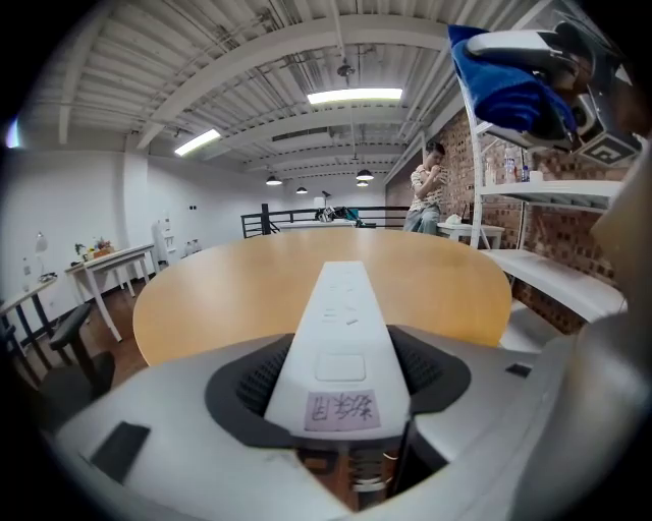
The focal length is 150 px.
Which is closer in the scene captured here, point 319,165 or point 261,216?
point 261,216

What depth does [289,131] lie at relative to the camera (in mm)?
2445

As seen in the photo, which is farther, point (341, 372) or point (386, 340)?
point (386, 340)

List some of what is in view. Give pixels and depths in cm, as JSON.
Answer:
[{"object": "power strip", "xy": [342, 326], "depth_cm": 10.0}]

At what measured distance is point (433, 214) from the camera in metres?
1.238

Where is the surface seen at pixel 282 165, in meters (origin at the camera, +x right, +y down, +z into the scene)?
(-1.592, -2.848, 4.215)

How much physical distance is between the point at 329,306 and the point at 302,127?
342.5cm

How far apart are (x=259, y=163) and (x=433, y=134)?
170.25 inches

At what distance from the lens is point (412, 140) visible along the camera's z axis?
9.212 ft

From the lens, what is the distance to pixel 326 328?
0.099m

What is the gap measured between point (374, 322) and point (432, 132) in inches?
139.67

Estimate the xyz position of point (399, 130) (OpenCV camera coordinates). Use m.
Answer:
(1.397, -2.707, 2.587)

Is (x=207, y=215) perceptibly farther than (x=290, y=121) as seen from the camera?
Yes

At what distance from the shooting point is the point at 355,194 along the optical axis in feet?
15.609

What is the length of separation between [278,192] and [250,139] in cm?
249.9

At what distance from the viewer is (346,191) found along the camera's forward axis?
4.759m

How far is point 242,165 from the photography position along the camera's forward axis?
147.83 inches

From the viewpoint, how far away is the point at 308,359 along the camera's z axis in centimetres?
7.6
